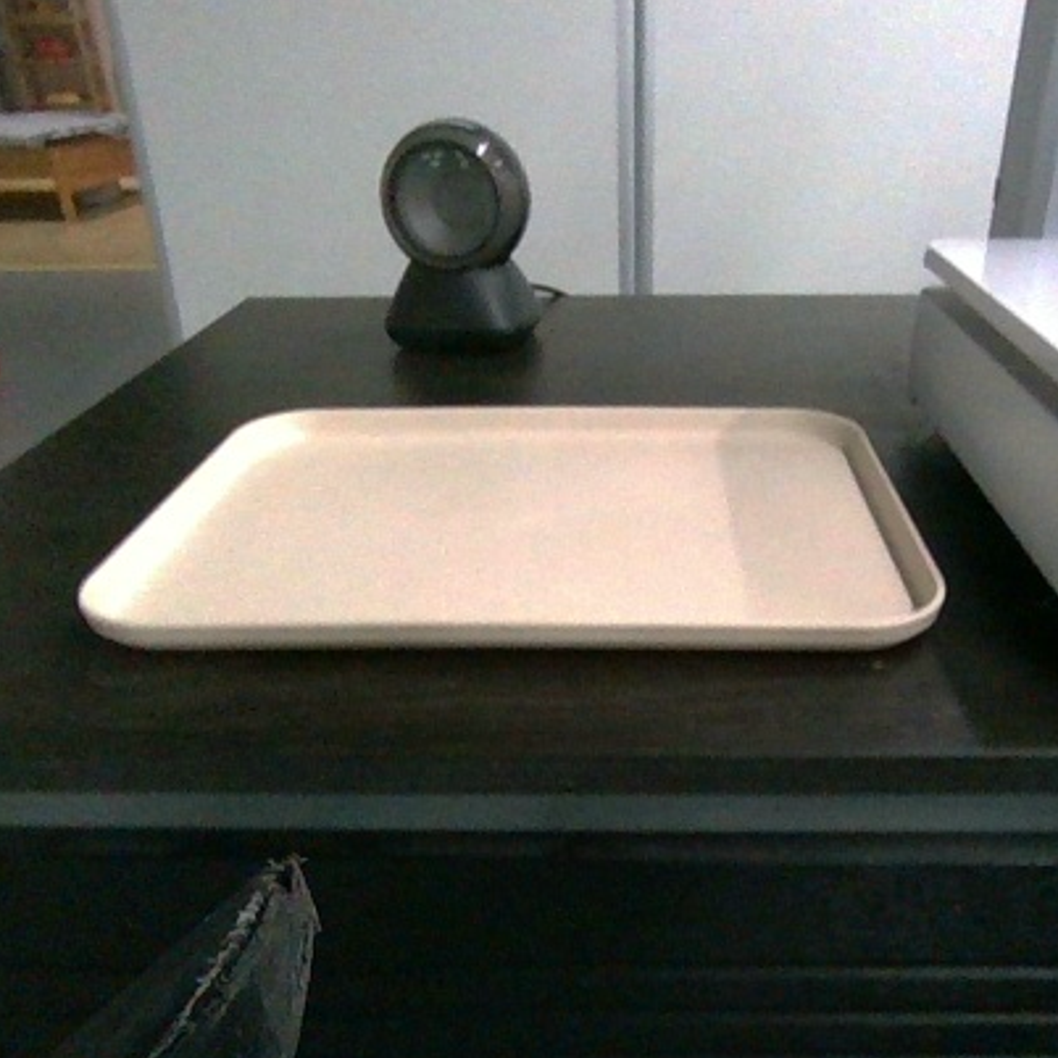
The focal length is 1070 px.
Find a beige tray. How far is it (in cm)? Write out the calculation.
Pixel: (332, 525)
Opposite edges: (138, 527), (911, 527)
Apparent span = 911 - 138 = 773 px
True span ≈ 30.9 cm
Depth = focal length * true span / apparent span = 1070 * 30.9 / 773 = 42.8 cm
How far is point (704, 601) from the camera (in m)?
0.389
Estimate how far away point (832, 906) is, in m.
0.333
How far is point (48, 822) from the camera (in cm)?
33.5
